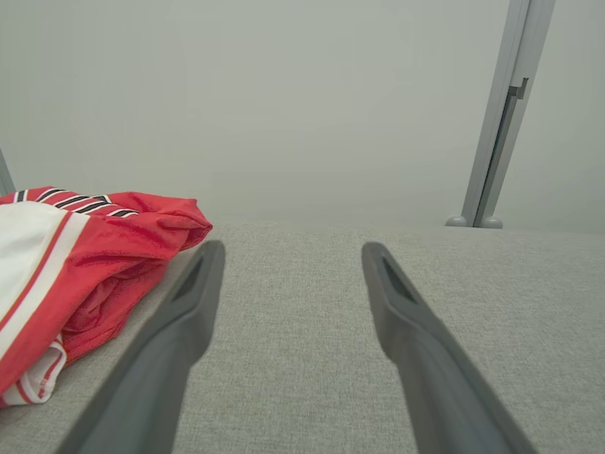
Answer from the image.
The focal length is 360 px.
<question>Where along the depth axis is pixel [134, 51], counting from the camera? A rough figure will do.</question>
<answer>I'd estimate 63 cm.</answer>
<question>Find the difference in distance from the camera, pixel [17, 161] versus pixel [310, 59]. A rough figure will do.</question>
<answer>Approximately 16 cm.</answer>
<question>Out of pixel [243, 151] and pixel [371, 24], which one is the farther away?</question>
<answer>Looks like pixel [243, 151].</answer>
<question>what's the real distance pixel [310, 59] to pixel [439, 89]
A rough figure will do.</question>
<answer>22 cm or so.</answer>
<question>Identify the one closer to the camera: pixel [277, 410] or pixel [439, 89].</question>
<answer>Pixel [277, 410], by the look of it.</answer>
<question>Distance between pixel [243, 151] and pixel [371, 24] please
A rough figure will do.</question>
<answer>Looks like 31 cm.</answer>
